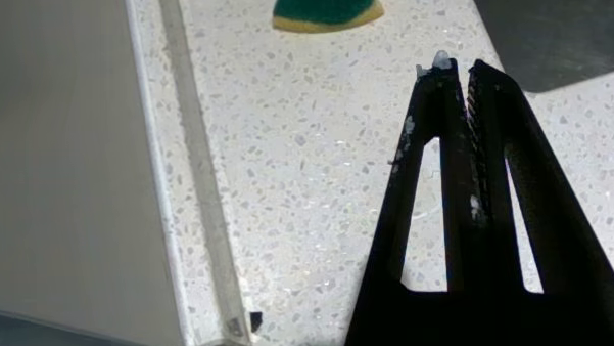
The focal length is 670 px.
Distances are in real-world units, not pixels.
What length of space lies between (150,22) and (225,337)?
6.08 inches

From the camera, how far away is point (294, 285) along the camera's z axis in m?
0.276

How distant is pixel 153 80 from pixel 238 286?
0.346 feet

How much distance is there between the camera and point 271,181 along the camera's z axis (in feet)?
0.961

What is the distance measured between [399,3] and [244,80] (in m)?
0.084

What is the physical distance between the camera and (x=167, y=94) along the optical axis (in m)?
0.315

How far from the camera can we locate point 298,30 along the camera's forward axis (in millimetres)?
319

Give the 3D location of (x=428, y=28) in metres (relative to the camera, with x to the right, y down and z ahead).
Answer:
(0.059, -0.070, 0.312)

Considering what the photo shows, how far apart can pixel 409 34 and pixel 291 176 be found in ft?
0.292

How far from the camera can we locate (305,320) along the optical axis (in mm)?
271

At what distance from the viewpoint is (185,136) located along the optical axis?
30.6 cm

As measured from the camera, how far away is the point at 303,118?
0.992ft

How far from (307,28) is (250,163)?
0.072 meters

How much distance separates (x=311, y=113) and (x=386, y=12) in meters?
0.064

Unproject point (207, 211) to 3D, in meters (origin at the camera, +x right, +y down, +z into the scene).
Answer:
(-0.040, 0.015, 0.293)

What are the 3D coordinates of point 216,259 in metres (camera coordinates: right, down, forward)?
(-0.036, 0.034, 0.285)

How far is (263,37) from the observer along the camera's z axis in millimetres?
319

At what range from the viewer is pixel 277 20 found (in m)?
0.322
